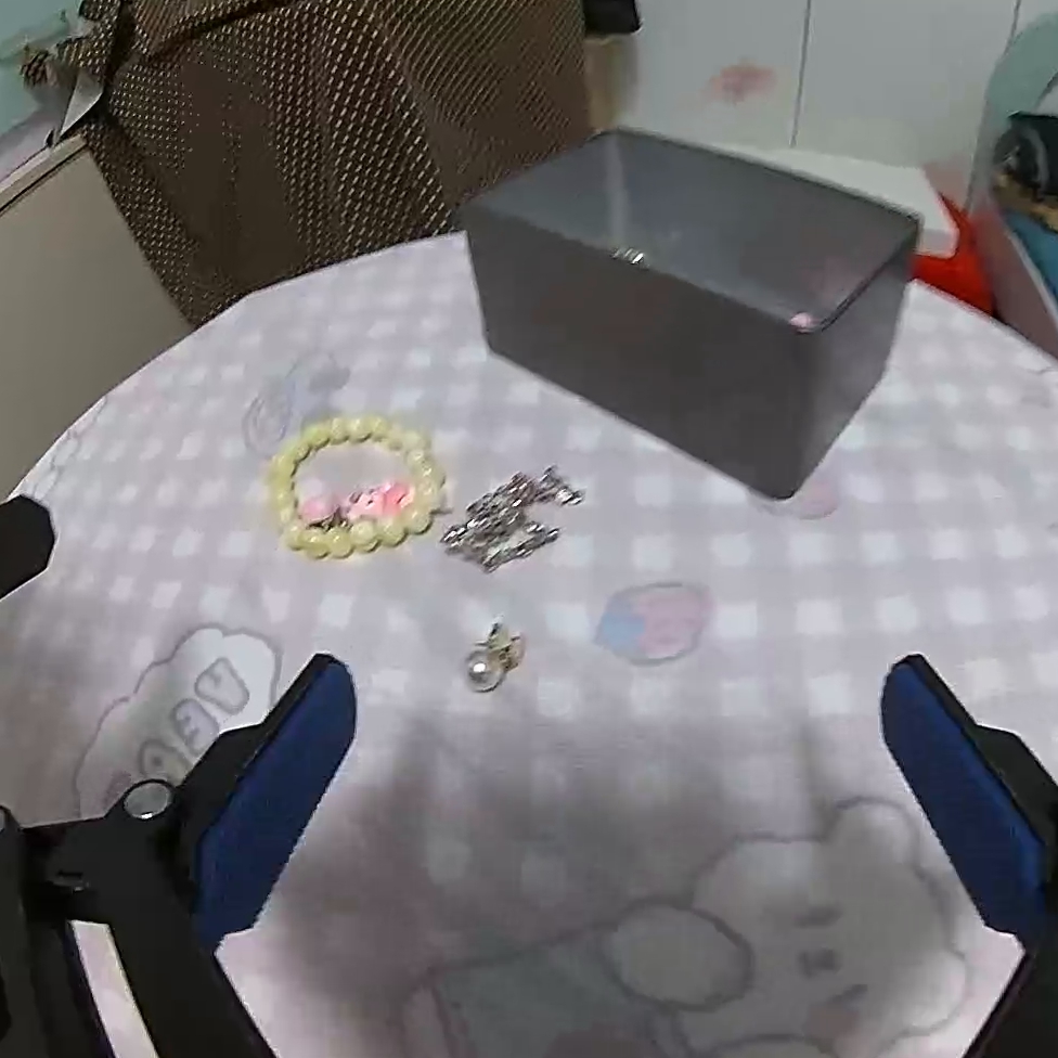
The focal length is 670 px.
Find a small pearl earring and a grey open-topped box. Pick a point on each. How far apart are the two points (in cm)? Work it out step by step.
Small pearl earring: pixel (494, 660), depth ≈ 18.0 cm
Grey open-topped box: pixel (695, 313), depth ≈ 18.5 cm
Gap in the image plane ≈ 11.3 cm
Depth gap = 18.5 - 18.0 = 0.5 cm
Straight-line distance = √(gap in the image plane² + depth gap²) = √(11.3² + 0.5²) = 11.3 cm
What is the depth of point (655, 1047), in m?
0.110
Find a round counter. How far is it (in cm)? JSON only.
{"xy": [998, 595], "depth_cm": 18.4}
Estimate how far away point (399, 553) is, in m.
0.206
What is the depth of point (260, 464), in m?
0.237
